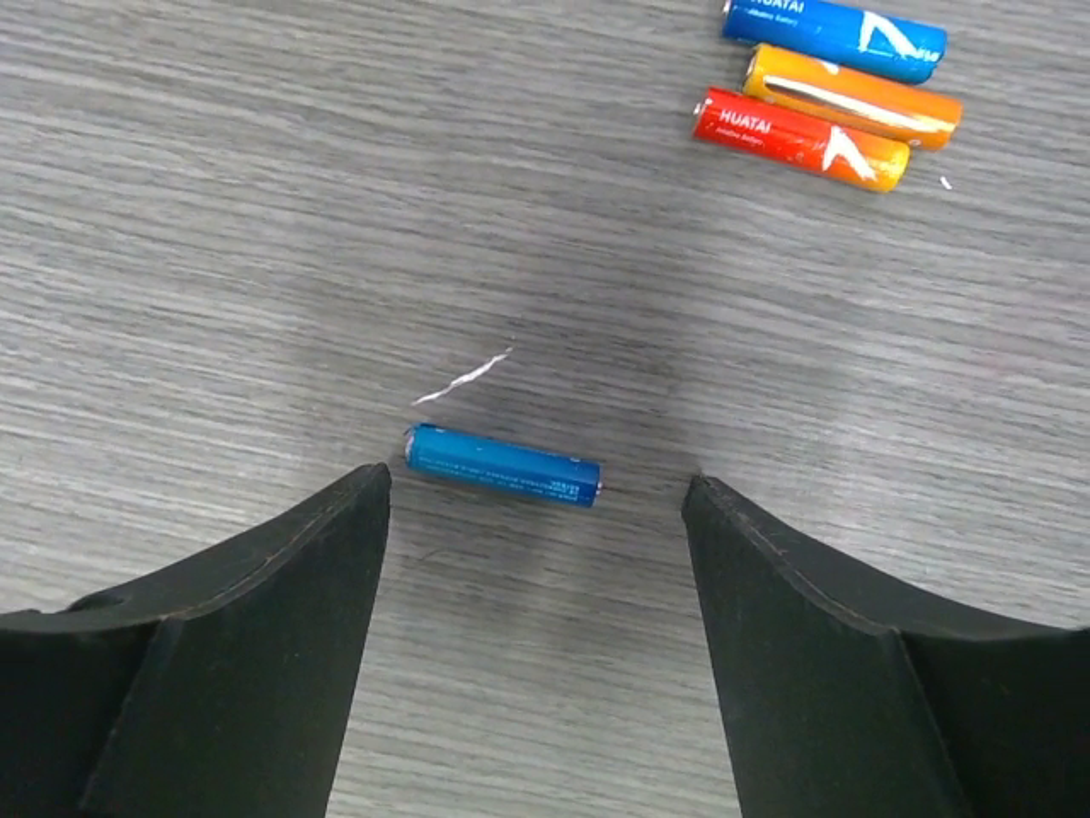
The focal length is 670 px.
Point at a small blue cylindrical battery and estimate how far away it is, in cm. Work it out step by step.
Position in the image: (445, 452)
Edge pixels: (406, 443), (601, 488)
Apparent size = √((601 − 406)² + (488 − 443)²) = 200 px
Real size ≈ 4.3 cm
Depth = focal length × real size / apparent size = 670 × 4.3 / 200 = 14.4 cm
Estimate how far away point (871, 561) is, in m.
0.152
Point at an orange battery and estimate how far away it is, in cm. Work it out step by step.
Position in the image: (849, 97)
Edge pixels: (750, 67), (954, 128)
Apparent size = √((954 − 750)² + (128 − 67)²) = 213 px
Real size ≈ 4.2 cm
Depth = focal length × real size / apparent size = 670 × 4.2 / 213 = 13.2 cm
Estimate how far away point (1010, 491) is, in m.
0.149
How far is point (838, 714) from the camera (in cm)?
7.3
